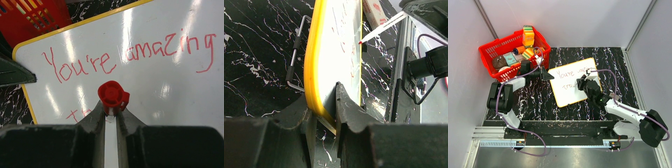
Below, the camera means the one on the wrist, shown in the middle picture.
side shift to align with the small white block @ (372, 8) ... Right 13.2 cm.
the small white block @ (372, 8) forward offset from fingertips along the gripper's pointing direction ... 38.3 cm.
